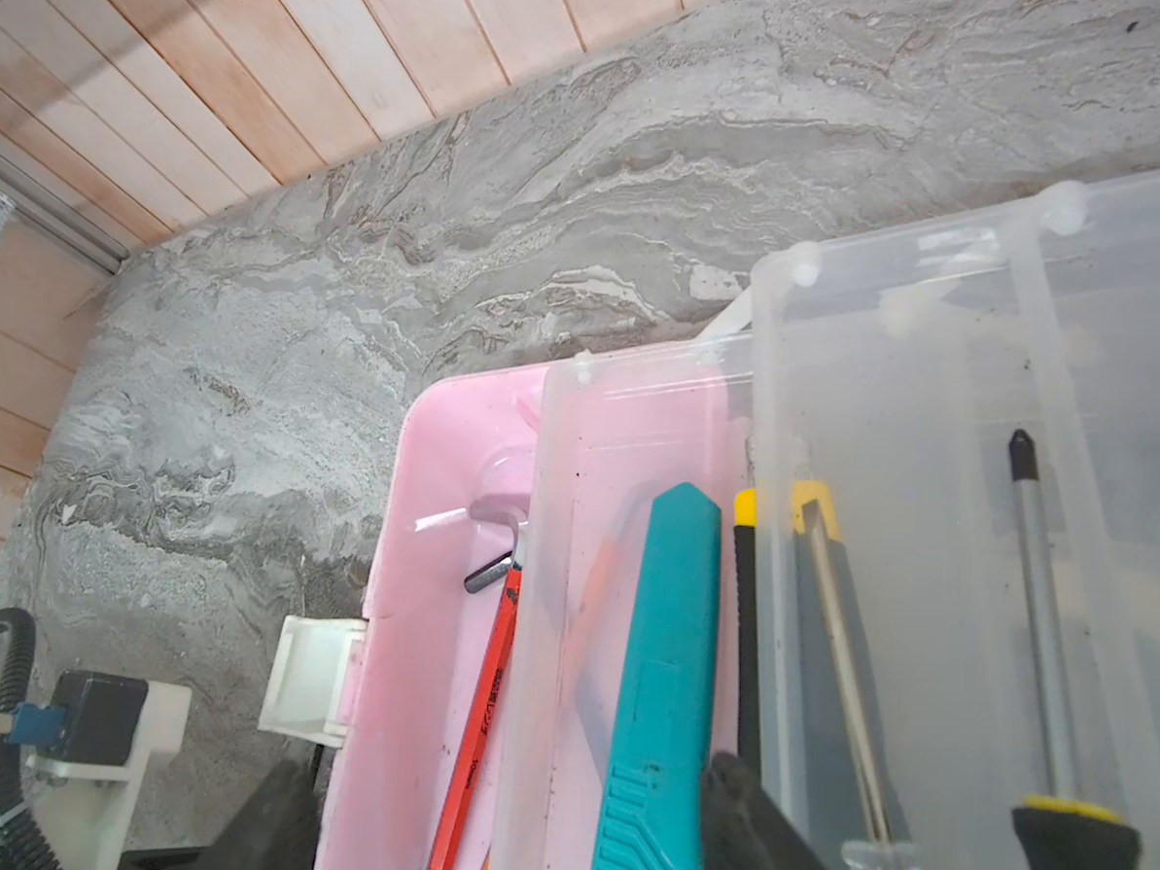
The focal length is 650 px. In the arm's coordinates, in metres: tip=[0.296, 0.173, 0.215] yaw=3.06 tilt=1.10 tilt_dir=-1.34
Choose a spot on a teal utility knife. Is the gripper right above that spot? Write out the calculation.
Teal utility knife: pixel (656, 760)
Spot straight below the gripper: (766, 823)
Gap right in the picture ≈ -0.010 m
Gap up in the picture ≈ 0.013 m
Picture right, in the arm's axes = (cos(yaw), sin(yaw)) = (cos(3.06), sin(3.06)) = (-0.997, 0.082)
Picture up, in the arm's axes = (-sin(yaw), cos(yaw)) = (-0.082, -0.997)
Move = gap right × picture right + gap up × picture up = -0.010 × (-0.997, 0.082) + 0.013 × (-0.082, -0.997) = (0.009, -0.014) m
Goal = tip + move = (0.296, 0.173) + (0.009, -0.014) = (0.305, 0.159) m
Length of the move = √(0.009² + (-0.014)²) = 0.017 m
Lined up (within 0.02 m)? 0.017 < 0.02, so yes
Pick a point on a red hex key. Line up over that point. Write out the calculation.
Red hex key: pixel (474, 718)
Spot straight below the gripper: (766, 823)
Gap right in the picture ≈ -0.117 m
Gap up in the picture ≈ 0.041 m
Picture right, in the arm's axes = (cos(yaw), sin(yaw)) = (cos(3.06), sin(3.06)) = (-0.997, 0.082)
Picture up, in the arm's axes = (-sin(yaw), cos(yaw)) = (-0.082, -0.997)
Move = gap right × picture right + gap up × picture up = -0.117 × (-0.997, 0.082) + 0.041 × (-0.082, -0.997) = (0.113, -0.050) m
Goal = tip + move = (0.296, 0.173) + (0.113, -0.050) = (0.409, 0.123) m
Length of the move = √(0.113² + (-0.050)²) = 0.124 m
Lined up already (within 0.02 m)? 0.124 ≥ 0.02, so no
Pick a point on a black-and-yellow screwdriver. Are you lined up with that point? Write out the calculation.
Black-and-yellow screwdriver: pixel (1040, 658)
Spot straight below the gripper: (766, 823)
Gap right in the picture ≈ 0.082 m
Gap up in the picture ≈ 0.024 m
Picture right, in the arm's axes = (cos(yaw), sin(yaw)) = (cos(3.06), sin(3.06)) = (-0.997, 0.082)
Picture up, in the arm's axes = (-sin(yaw), cos(yaw)) = (-0.082, -0.997)
Move = gap right × picture right + gap up × picture up = 0.082 × (-0.997, 0.082) + 0.024 × (-0.082, -0.997) = (-0.084, -0.017) m
Goal = tip + move = (0.296, 0.173) + (-0.084, -0.017) = (0.212, 0.156) m
Length of the move = √((-0.084)² + (-0.017)²) = 0.086 m
Lined up (within 0.02 m)? 0.086 ≥ 0.02, so no
